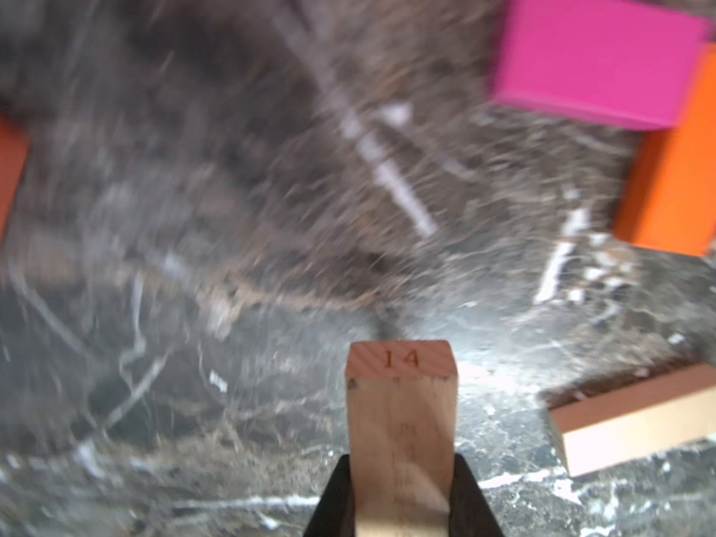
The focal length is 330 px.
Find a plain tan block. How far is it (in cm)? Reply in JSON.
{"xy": [611, 429], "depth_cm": 14.3}
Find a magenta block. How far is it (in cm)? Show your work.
Position in the image: (601, 62)
Opposite edges: (502, 40), (691, 77)
Span in pixels = √((691 - 502)² + (77 - 40)²) = 193 px
True span ≈ 6.2 cm
Depth = focal length · true span / span in pixels = 330 · 6.2 / 193 = 10.6 cm
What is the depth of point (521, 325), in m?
0.14
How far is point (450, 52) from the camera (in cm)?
11.0
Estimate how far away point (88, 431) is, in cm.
14.8
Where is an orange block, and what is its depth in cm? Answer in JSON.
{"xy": [692, 162], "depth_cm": 11.0}
